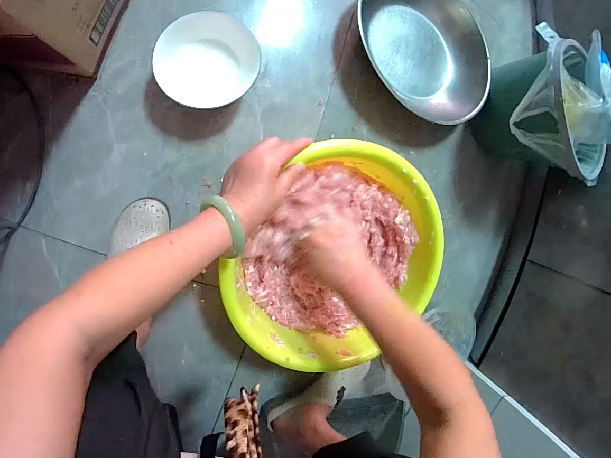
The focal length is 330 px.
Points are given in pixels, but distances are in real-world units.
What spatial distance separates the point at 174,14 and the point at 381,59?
1.244 ft

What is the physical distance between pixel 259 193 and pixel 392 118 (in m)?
0.349

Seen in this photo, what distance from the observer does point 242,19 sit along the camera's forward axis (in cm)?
45.4

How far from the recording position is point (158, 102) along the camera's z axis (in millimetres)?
448

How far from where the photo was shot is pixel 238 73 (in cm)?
44.8

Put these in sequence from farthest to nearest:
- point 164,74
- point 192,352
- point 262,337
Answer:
point 192,352, point 262,337, point 164,74

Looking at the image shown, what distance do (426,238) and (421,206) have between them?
2.20 inches

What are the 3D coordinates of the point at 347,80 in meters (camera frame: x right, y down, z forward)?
(0.083, -0.261, 0.532)

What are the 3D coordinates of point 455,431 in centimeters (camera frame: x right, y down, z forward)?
(14.8, 18.5, 23.5)

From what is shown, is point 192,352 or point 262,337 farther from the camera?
point 192,352

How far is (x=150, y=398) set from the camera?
0.261m

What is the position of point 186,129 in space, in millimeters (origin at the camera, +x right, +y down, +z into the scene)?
(-183, -158, 468)

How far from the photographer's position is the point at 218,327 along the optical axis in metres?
0.554

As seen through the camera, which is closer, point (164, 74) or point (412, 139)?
point (164, 74)

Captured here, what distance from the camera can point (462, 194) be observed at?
66.2 centimetres

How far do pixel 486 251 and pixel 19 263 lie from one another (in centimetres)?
100.4

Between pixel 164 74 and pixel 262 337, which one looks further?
pixel 262 337

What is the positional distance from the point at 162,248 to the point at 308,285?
28.8 cm

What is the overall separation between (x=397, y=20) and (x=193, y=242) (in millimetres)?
570

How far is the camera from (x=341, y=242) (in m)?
0.433

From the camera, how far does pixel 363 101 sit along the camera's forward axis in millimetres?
551

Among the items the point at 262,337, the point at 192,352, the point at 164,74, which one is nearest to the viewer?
the point at 164,74

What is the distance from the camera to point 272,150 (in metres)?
0.366
